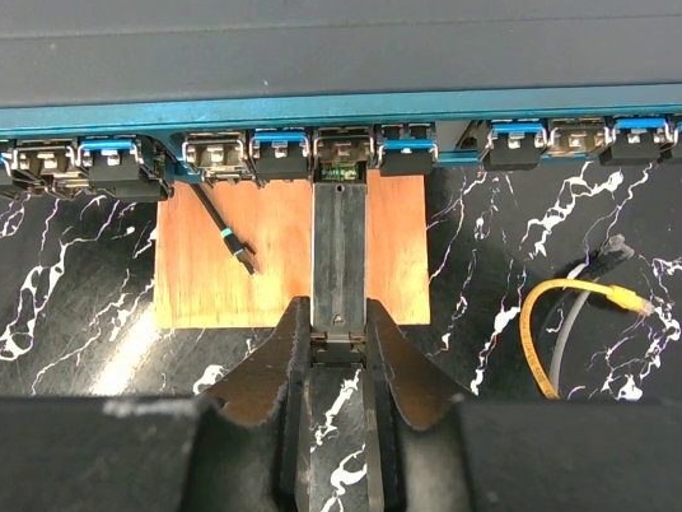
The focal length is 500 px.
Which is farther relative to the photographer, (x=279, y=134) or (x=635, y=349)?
(x=635, y=349)

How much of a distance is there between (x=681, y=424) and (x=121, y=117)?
0.107 metres

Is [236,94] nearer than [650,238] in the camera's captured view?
Yes

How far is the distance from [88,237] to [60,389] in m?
0.123

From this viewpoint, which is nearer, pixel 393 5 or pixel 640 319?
pixel 393 5

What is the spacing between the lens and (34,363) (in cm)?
39.9

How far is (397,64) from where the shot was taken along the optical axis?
0.105 meters

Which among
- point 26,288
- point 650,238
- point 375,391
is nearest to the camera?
point 375,391

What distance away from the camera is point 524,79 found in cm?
10.6

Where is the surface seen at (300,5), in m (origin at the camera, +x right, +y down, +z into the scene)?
(-0.009, -0.054, 0.107)

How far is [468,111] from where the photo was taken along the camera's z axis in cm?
10.6

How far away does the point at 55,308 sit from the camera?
1.331ft

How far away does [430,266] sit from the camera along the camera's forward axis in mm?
424

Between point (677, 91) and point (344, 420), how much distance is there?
34.9 centimetres

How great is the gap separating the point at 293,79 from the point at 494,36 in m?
0.045

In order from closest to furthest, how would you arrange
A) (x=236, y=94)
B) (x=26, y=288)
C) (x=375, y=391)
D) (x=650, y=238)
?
(x=375, y=391), (x=236, y=94), (x=26, y=288), (x=650, y=238)

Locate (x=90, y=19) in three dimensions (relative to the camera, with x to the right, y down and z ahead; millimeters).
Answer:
(-54, -51, 106)

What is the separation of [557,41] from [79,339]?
410 mm

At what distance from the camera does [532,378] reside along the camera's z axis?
415 millimetres

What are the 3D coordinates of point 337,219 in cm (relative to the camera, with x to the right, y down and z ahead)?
(-0.1, -0.9, 12.4)

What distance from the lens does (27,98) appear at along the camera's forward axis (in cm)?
10.3

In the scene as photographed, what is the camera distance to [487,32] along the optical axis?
4.20 inches

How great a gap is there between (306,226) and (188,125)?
304 mm
